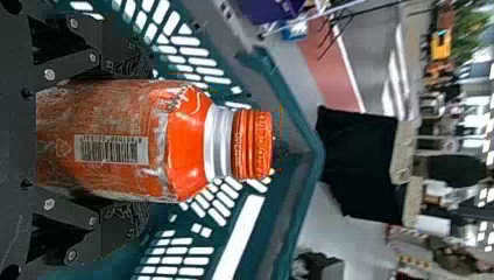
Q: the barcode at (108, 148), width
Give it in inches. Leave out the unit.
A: 0.5
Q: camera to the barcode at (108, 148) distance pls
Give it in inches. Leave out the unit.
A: 4.8
